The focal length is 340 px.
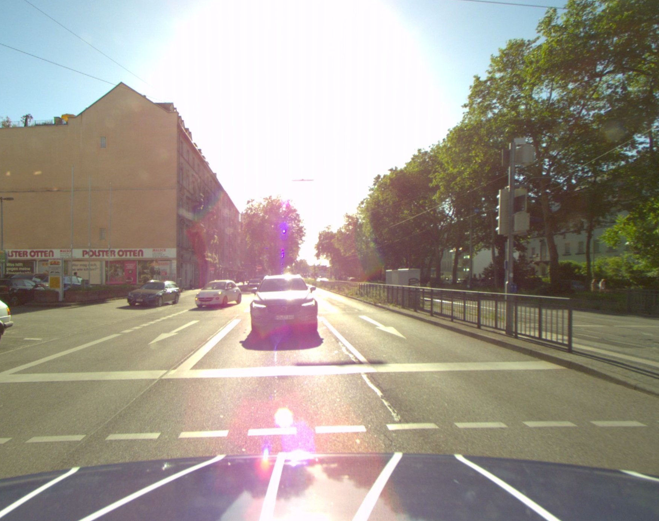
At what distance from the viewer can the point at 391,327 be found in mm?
11173

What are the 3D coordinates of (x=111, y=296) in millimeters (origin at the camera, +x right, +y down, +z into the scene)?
(-14658, 2357, 20987)

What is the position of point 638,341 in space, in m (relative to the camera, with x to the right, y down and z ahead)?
(7.26, 1.99, 9.32)

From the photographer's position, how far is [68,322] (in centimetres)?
1215

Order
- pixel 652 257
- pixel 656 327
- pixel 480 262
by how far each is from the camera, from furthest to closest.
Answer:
1. pixel 480 262
2. pixel 652 257
3. pixel 656 327

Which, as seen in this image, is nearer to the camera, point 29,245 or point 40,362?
point 40,362

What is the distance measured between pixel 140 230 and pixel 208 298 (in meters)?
22.4

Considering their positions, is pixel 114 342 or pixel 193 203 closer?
pixel 114 342

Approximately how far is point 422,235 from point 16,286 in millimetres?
57103

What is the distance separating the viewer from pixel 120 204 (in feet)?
114

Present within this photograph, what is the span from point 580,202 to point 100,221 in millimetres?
44424

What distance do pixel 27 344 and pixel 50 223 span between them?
35.3 m

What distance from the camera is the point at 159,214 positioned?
115ft

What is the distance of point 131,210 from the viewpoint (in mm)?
34782

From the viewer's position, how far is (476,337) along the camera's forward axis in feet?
28.8

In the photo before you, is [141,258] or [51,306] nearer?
[51,306]

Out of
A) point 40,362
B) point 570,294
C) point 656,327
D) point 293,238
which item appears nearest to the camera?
point 40,362

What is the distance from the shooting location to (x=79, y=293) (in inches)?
689

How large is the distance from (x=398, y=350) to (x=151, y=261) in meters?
33.9

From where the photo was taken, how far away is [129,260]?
113 feet

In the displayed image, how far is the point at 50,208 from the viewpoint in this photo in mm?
34485

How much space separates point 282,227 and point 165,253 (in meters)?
38.4

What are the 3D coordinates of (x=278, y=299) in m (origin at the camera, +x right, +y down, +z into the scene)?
(-1.53, 1.12, 9.71)
